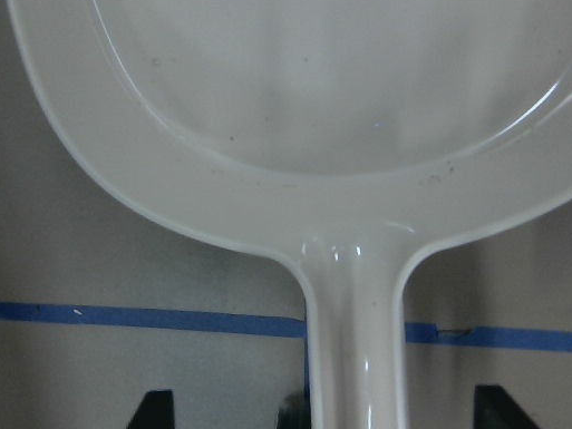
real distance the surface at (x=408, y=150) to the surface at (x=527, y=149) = 2 in
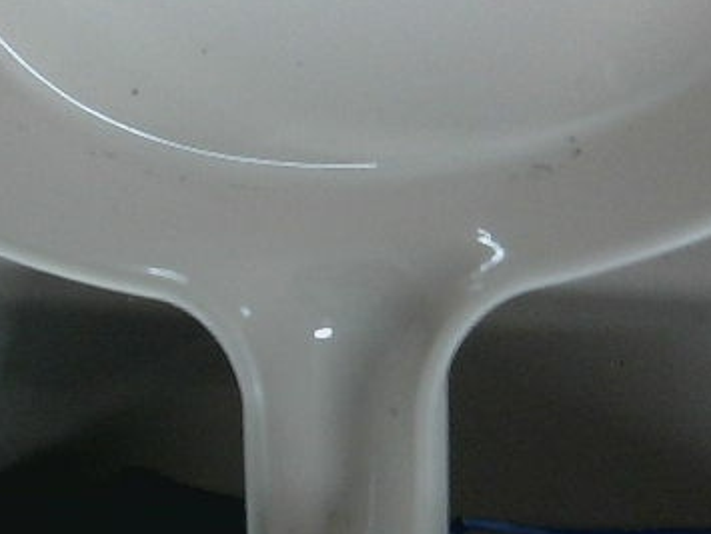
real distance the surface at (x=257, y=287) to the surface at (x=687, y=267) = 5 in
